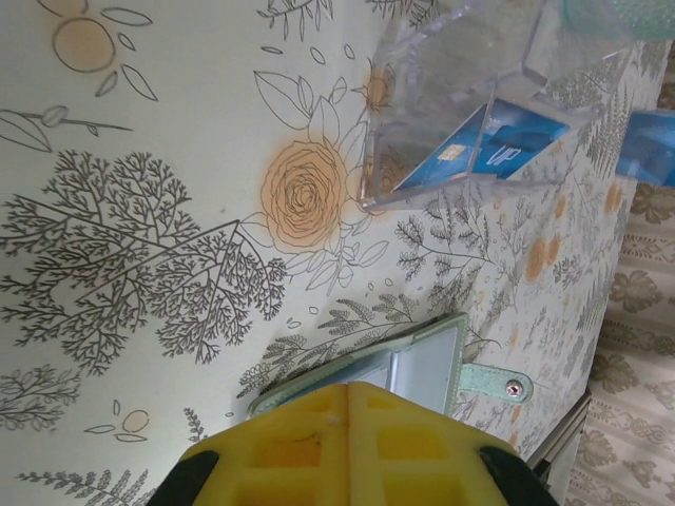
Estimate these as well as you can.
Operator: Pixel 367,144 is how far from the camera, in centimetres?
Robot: The camera is 16.5 cm from pixel 367,144.
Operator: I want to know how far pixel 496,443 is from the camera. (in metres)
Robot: About 0.065 m from the camera.
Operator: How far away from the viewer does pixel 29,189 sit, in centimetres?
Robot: 9.2 cm from the camera.
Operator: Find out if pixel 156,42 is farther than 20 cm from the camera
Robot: No.
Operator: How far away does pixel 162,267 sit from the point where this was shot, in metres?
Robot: I'd say 0.118 m.
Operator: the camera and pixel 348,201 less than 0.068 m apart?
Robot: No.
